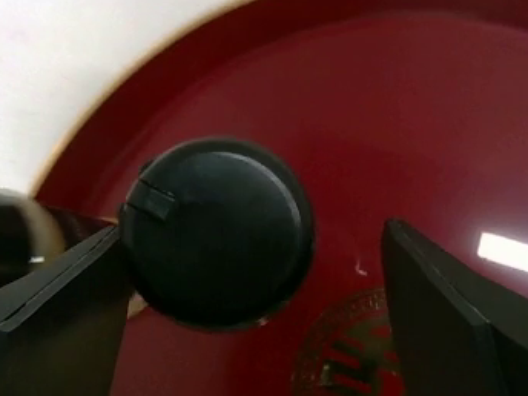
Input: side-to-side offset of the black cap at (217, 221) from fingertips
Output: 0.3 inches to the left
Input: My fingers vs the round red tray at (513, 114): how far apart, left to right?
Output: 3.7 inches to the right
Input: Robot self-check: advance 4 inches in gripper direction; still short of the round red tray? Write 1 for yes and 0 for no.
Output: 0
